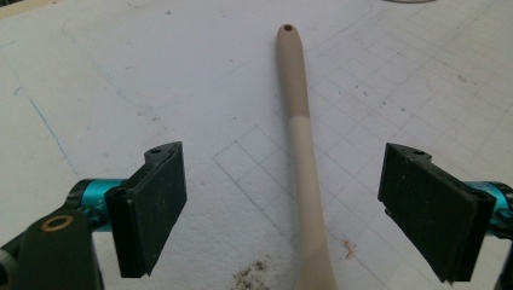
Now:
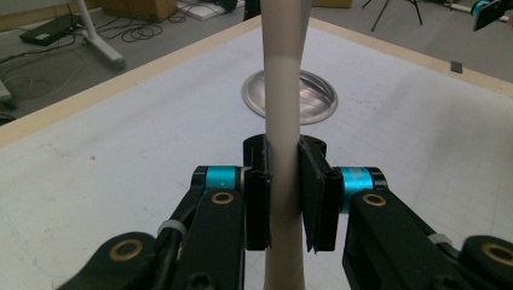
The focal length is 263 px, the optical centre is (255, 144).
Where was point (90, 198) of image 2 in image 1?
[169, 46]
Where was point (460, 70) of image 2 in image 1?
out of view
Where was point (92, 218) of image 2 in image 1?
[174, 62]
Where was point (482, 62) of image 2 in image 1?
out of view
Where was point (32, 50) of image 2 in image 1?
out of view
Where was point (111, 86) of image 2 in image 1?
out of view
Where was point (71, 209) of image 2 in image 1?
[151, 53]
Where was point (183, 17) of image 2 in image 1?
out of view
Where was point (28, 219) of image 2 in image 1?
[108, 57]
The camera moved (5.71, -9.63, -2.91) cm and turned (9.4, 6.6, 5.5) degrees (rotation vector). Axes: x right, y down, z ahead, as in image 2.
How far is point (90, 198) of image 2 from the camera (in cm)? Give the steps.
Same point in image 1: (169, 46)
Lens distortion: small
Corrected for the turn = (169, 46) rotated by (-9.4, -6.6, -5.5) degrees = (132, 99)
Disparity in y = 99 - 198 = -99 px
Pixels from centre = 99 - 144 = -45 px
Depth = (focal length * move down - pixels from centre * move ahead) / disparity = (263 * (-9.63) - (-45) * (-2.91)) / (-99) = (-2532.69 - 130.95) / (-99) = -2663.64 / (-99) = 26.9 cm
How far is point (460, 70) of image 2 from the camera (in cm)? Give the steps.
Same point in image 1: out of view, so can't triangulate
Depth ~ 53.6 cm
